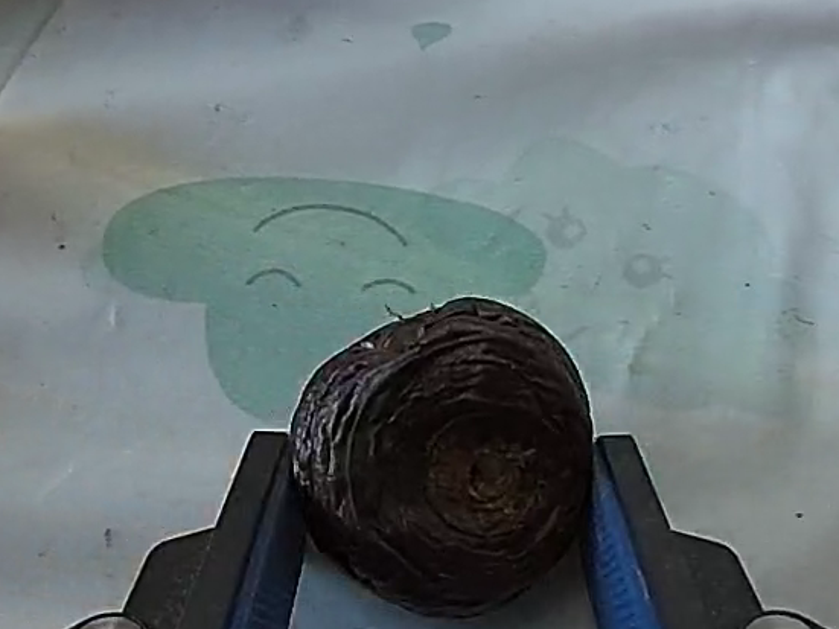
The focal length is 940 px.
(1) Find the distance between the dark wrinkled fruit seen at (x=440, y=442) and the camera. Use m.
Solution: 0.106 m.
(2) Quick check: the dark wrinkled fruit seen at (x=440, y=442) wider than 0.02 m? (Y/N)
Solution: Y.
